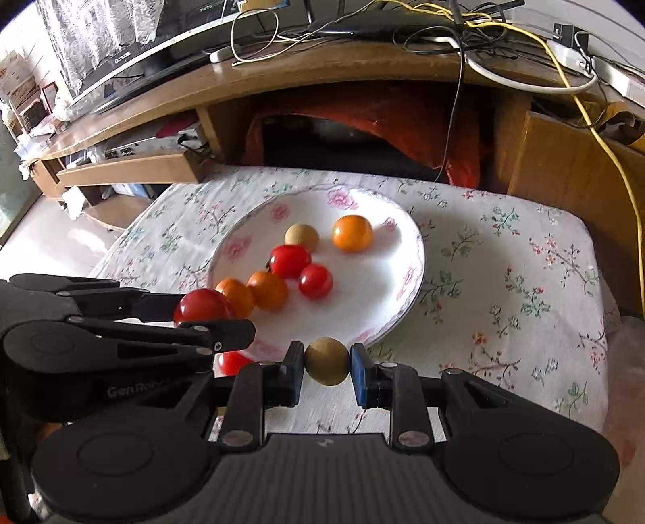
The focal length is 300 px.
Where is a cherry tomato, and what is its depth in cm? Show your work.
Position in the image: (317, 281)
Endpoints: (303, 269), (327, 294)
Span in the image = sqrt((327 - 303)^2 + (294 - 269)^2) = 35 px
True span ≈ 2.7 cm
Depth = focal length * true span / span in the image = 300 * 2.7 / 35 = 23.1 cm
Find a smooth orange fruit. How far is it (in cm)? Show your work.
Position in the image: (352, 235)
Endpoints: (331, 233), (372, 233)
Span in the image = 372 - 331 = 41 px
True span ≈ 3.5 cm
Depth = focal length * true span / span in the image = 300 * 3.5 / 41 = 25.6 cm
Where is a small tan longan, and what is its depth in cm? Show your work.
Position in the image: (325, 355)
Endpoints: (327, 337), (327, 385)
Span in the image = 385 - 337 = 48 px
True span ≈ 2.3 cm
Depth = focal length * true span / span in the image = 300 * 2.3 / 48 = 14.4 cm
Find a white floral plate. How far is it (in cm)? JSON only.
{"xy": [377, 284], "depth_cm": 23.8}
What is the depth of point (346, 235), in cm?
24.8
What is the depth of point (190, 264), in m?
0.30
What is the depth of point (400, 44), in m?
0.28
